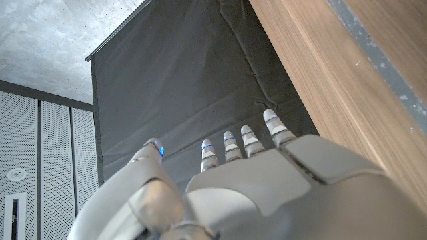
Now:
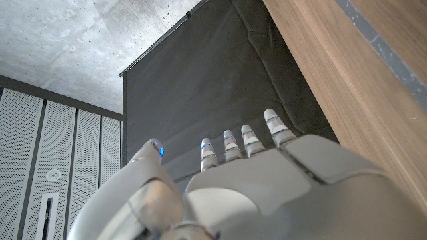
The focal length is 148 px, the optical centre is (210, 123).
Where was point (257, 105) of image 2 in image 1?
[232, 80]
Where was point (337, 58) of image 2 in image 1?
[300, 18]
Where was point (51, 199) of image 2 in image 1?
[16, 200]
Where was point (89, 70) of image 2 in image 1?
[48, 54]
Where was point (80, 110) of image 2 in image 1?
[43, 101]
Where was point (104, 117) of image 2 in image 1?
[74, 109]
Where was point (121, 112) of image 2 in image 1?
[92, 102]
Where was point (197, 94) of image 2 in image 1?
[173, 73]
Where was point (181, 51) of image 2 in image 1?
[153, 29]
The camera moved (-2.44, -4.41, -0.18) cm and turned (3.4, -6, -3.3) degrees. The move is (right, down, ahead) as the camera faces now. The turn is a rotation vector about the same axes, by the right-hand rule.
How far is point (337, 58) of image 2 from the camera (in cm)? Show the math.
In image 1: (300, 18)
Lens distortion: small, but non-square pixels can throw off triangulation
Depth by eye ≈ 26.6 cm
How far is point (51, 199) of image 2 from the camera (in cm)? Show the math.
In image 1: (16, 200)
Lens distortion: small, but non-square pixels can throw off triangulation
Depth by eye ≈ 93.1 cm
